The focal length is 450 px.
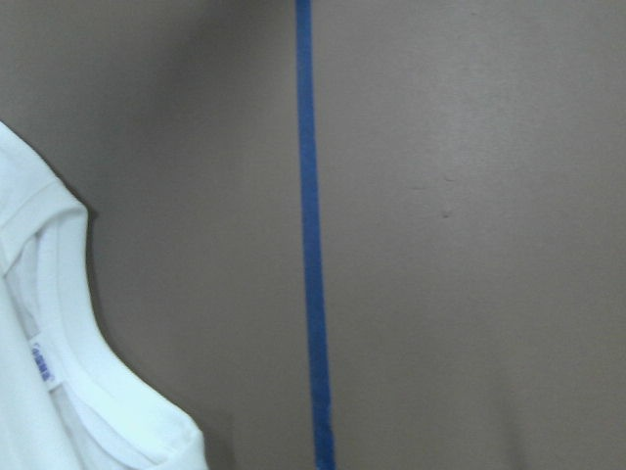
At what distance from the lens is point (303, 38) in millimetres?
288

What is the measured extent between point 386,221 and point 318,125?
2.82 inches

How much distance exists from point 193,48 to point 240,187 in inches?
4.12

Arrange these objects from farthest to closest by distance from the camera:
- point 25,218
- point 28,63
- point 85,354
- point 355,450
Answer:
point 28,63, point 25,218, point 85,354, point 355,450

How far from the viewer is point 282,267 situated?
247 millimetres

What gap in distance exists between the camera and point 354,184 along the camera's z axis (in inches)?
10.11

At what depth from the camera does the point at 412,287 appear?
0.238m

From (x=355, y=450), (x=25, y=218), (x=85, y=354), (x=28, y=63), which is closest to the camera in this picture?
(x=355, y=450)

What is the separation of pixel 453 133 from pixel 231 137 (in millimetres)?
131

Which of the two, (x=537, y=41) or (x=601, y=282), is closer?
(x=601, y=282)

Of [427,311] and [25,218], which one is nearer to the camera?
[427,311]

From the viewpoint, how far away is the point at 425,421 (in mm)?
220

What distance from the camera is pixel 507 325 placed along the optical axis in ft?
0.751

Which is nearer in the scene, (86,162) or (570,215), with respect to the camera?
(570,215)

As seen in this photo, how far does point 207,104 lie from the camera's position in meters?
0.280

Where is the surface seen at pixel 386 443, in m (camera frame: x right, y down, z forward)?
(0.035, 0.101, 0.218)

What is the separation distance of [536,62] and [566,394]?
7.34 inches

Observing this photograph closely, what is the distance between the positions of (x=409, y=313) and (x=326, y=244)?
0.188ft

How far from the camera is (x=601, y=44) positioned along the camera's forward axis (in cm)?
26.8

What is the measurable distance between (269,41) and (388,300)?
0.179 meters

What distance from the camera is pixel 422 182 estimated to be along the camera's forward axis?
0.833 feet

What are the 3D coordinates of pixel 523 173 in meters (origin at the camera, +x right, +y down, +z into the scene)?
(0.116, -0.033, 0.250)

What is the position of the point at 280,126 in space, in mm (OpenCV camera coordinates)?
(-20, -64, 271)
